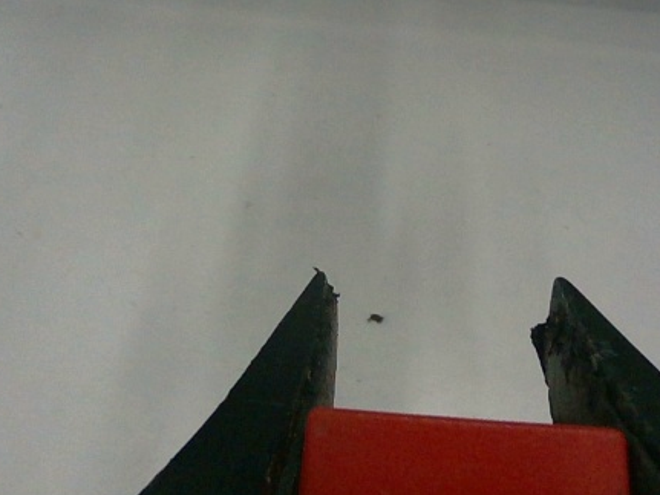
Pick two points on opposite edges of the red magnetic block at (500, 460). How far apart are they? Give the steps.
Physical size ≈ 3.6 cm
Edges: (303, 460), (627, 460)
Size in the image = 627 - 303 = 324 px
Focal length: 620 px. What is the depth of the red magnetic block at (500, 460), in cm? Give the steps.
Depth = focal length * physical size / size in the image = 620 * 3.6 / 324 = 6.9 cm
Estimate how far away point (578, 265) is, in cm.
29.7
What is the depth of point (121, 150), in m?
0.327
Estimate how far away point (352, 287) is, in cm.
28.4
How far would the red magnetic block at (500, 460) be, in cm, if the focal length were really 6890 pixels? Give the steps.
Depth = focal length * physical size / size in the image = 6890 * 3.6 / 324 = 76.6 cm
